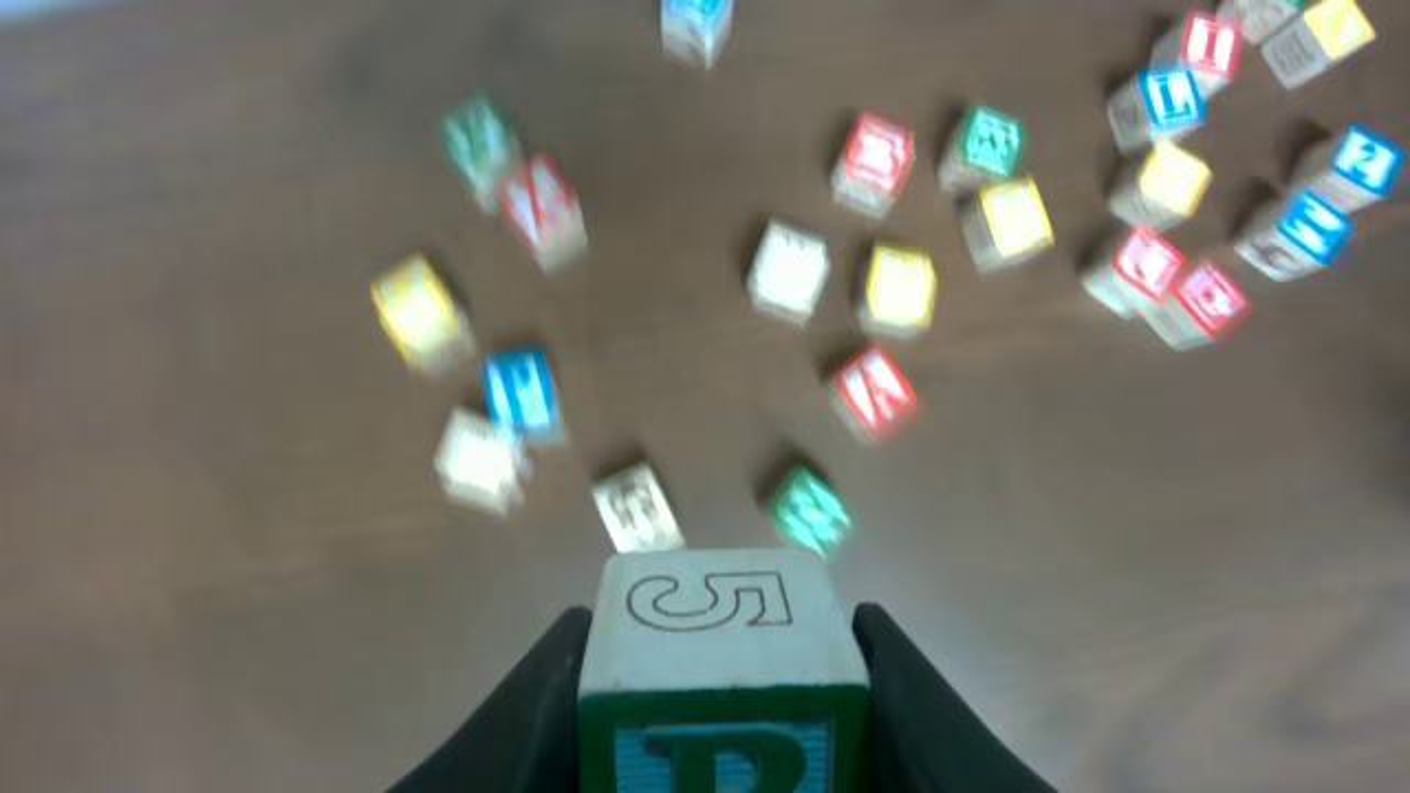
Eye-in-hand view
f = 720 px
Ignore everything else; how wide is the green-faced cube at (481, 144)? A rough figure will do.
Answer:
My estimate is 32 mm.
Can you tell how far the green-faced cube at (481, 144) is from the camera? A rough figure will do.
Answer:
That's 352 mm.
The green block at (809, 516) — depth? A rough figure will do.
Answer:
I'd say 339 mm.
